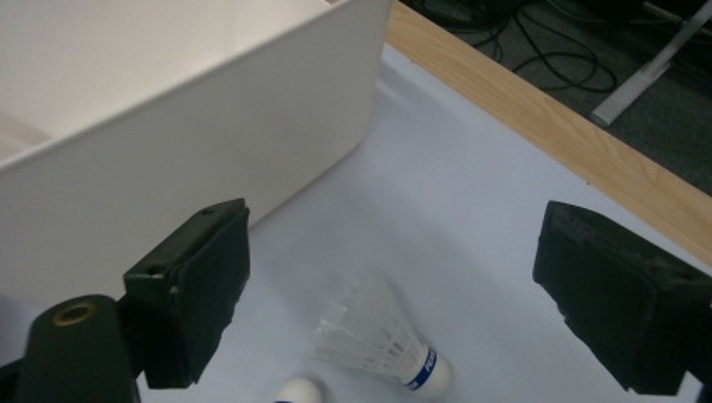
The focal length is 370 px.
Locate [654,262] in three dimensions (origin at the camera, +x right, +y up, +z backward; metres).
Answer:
(0.053, -0.011, -0.064)

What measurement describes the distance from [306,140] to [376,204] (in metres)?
0.08

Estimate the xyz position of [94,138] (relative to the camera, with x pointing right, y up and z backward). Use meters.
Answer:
(-0.087, 0.021, -0.121)

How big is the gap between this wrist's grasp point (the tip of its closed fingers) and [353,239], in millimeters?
156

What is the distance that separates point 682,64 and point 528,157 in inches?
67.68

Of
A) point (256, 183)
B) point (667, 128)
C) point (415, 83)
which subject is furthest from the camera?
point (667, 128)

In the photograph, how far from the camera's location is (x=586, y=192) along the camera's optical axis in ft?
1.00

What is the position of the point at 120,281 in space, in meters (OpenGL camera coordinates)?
(-0.124, -0.042, -0.191)

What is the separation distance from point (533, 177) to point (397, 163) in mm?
116

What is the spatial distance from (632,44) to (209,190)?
75.81 inches

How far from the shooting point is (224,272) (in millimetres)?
79

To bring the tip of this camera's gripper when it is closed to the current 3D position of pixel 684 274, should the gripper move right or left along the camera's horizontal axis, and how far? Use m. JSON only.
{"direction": "right", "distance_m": 0.046}

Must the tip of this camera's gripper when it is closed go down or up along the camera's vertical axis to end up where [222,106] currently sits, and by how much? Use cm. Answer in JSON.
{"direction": "up", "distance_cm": 4.6}

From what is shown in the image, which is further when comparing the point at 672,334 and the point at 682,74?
the point at 682,74

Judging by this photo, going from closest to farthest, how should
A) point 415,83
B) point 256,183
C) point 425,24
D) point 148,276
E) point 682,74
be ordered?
1. point 148,276
2. point 256,183
3. point 415,83
4. point 425,24
5. point 682,74

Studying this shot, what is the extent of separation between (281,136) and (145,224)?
81mm

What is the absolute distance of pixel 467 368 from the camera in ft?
0.74

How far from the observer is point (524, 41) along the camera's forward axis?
1.48 meters

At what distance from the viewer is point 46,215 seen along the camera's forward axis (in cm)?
13.0

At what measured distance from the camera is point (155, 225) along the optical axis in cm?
17.7

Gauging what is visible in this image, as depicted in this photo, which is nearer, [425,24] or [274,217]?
[274,217]

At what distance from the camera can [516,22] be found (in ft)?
5.08

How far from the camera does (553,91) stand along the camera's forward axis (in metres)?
1.34

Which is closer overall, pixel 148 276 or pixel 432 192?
pixel 148 276

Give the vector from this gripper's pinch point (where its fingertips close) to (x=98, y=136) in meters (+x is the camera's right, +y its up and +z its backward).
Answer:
(-0.095, 0.028, -0.010)

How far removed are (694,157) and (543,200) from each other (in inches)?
53.54

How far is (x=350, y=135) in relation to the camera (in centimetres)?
26.8
